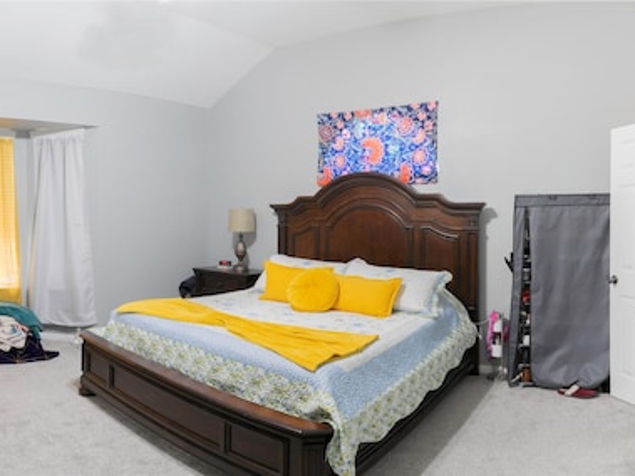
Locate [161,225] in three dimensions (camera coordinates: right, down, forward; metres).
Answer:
(-1.55, -0.13, 5.26)

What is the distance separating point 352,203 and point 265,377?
2.34m

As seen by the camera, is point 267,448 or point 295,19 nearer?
point 267,448

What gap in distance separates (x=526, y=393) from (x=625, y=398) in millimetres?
561

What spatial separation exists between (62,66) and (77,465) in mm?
3292

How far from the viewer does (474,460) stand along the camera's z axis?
2.69m

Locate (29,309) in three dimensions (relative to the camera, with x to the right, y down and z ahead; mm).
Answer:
(-2653, 655, 4769)

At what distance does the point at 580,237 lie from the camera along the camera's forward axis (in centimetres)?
373

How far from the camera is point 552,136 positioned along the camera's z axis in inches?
153

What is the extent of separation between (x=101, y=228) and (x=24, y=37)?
1.73m

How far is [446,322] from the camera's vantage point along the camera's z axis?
11.7 feet

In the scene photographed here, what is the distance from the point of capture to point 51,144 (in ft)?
16.1

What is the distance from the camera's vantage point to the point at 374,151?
4461 mm

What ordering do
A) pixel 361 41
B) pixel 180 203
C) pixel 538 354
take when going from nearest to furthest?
pixel 538 354
pixel 361 41
pixel 180 203

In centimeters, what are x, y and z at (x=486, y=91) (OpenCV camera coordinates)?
(122, -107, 408)

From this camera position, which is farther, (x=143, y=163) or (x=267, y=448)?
(x=143, y=163)

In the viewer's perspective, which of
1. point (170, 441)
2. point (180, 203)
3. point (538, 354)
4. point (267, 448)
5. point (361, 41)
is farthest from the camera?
point (180, 203)

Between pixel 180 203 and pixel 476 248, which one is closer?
pixel 476 248

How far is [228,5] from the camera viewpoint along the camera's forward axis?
3952 millimetres

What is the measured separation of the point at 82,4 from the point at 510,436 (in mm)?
3925

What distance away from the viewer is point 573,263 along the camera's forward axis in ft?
12.3

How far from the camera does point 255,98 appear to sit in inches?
204

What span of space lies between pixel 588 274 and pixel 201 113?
12.6ft
